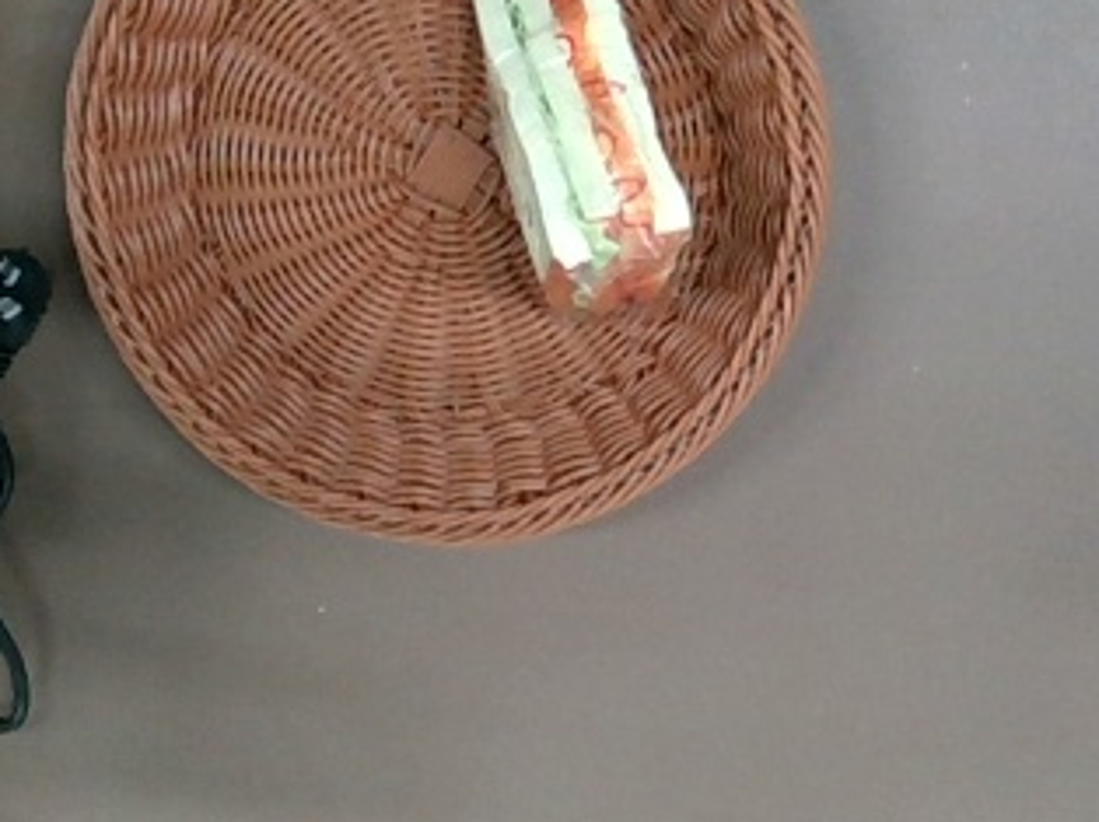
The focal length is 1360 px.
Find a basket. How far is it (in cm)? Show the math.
Position in the image: (302, 131)
Edges: (64, 159), (827, 159)
Span in the image = 827 − 64 = 763 px
Actual span ≈ 28.9 cm
Distance from the camera = focal length × actual span ÷ span in the image = 1360 × 28.9 ÷ 763 = 51.5 cm
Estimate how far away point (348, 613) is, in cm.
61.6
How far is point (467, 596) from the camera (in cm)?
61.1
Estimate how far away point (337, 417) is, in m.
0.564
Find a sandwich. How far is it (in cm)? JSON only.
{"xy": [579, 127], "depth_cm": 45.8}
